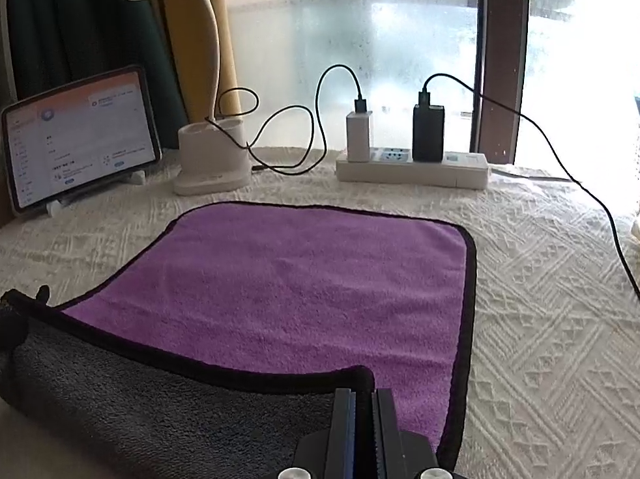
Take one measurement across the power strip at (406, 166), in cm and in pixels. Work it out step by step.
Actual size: about 18.6 cm
Edges: (336, 162), (489, 172)
Apparent size = sqrt((489 - 336)^2 + (172 - 162)^2) = 153 px
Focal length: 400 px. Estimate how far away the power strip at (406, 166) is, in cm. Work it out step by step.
Distance from the camera = focal length * actual size / apparent size = 400 * 18.6 / 153 = 48.6 cm
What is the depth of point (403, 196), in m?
0.44
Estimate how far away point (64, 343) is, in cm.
17.3
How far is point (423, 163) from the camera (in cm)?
46.0
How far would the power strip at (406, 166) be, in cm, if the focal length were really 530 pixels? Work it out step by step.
Distance from the camera = focal length * actual size / apparent size = 530 * 18.6 / 153 = 64.4 cm
